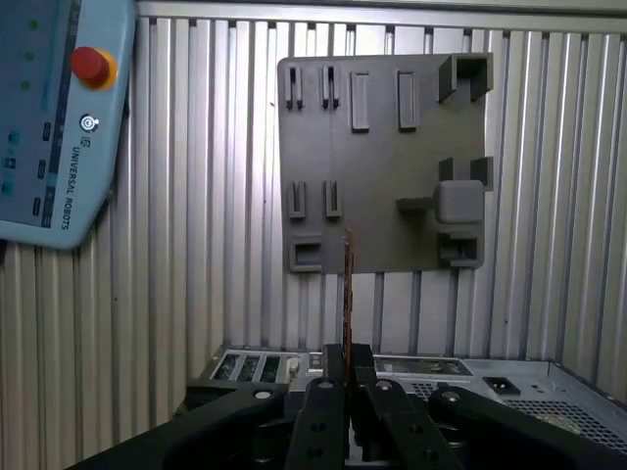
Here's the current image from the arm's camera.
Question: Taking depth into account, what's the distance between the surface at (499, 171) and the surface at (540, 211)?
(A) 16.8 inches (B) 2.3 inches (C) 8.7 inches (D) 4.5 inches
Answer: (B)

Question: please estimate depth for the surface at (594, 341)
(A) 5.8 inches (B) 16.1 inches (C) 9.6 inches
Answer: (B)

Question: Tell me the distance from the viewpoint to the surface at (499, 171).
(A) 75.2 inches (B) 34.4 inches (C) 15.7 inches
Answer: (C)

